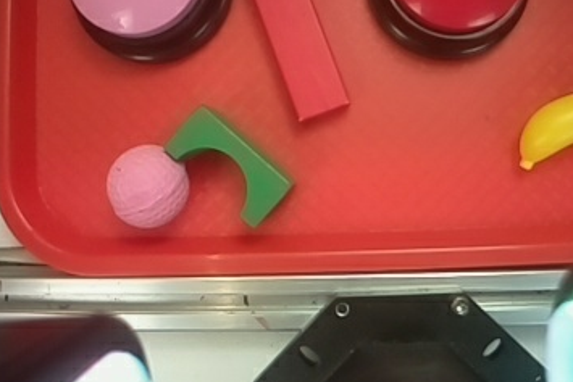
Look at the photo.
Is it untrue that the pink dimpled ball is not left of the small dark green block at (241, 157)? yes
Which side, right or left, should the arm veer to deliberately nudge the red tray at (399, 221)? right
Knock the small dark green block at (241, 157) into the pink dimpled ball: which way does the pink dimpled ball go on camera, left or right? left
